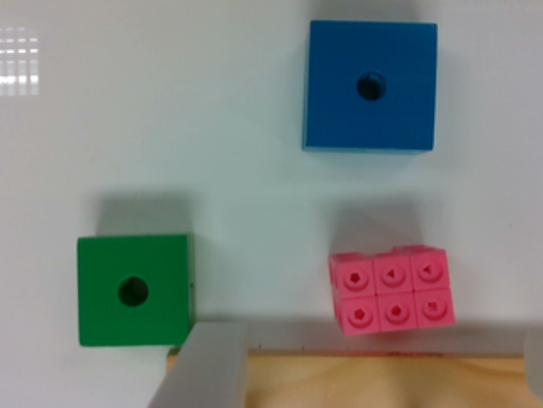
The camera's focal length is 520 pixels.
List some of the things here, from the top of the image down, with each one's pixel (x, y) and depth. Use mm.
1. blue cube: [370, 85], 301 mm
2. pink block: [430, 269], 280 mm
3. pink block: [392, 272], 279 mm
4. pink block: [352, 274], 280 mm
5. green cube: [133, 289], 302 mm
6. pink block: [435, 308], 281 mm
7. pink block: [397, 311], 280 mm
8. pink block: [360, 315], 281 mm
9. wooden board: [275, 381], 299 mm

